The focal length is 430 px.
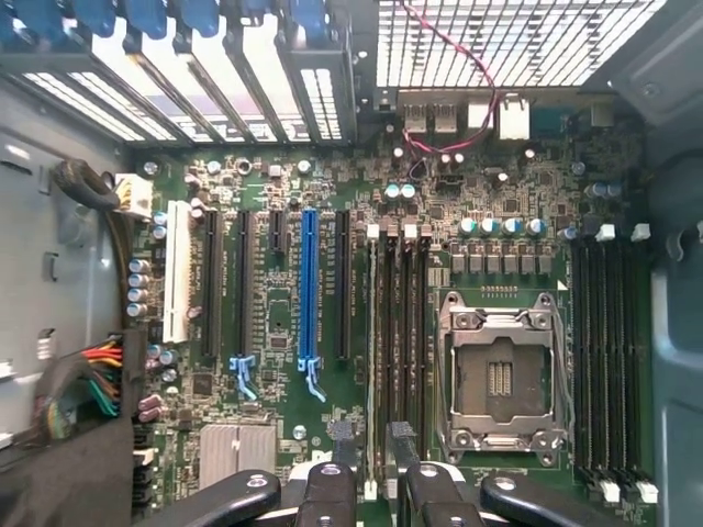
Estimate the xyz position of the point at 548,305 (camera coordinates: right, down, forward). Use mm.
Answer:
(121, 23, 262)

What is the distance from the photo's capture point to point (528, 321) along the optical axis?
261mm

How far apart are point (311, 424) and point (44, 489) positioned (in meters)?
0.14

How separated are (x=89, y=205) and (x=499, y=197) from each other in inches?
9.22

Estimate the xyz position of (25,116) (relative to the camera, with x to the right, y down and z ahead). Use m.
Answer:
(-0.152, -0.071, 0.200)

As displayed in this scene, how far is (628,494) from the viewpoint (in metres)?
0.24

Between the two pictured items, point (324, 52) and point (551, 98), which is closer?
point (324, 52)

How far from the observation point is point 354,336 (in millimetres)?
267

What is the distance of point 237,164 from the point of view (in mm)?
277

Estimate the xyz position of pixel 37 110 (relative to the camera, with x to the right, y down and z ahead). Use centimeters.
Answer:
(-15.1, -7.7, 20.7)

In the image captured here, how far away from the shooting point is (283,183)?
0.28 meters

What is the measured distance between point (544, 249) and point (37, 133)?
0.28 meters

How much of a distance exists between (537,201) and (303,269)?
0.495 ft

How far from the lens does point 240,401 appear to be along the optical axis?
26.8 centimetres

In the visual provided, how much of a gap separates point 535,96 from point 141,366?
0.926 ft

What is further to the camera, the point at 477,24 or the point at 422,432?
the point at 422,432

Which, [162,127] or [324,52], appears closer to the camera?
[324,52]

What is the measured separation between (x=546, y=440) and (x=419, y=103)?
0.21 metres

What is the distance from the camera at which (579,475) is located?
0.25 metres

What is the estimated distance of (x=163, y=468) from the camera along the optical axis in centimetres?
26.7

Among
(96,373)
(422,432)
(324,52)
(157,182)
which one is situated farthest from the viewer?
(157,182)

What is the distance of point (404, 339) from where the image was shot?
0.26 m

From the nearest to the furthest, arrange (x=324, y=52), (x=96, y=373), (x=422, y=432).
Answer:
(x=324, y=52) → (x=96, y=373) → (x=422, y=432)
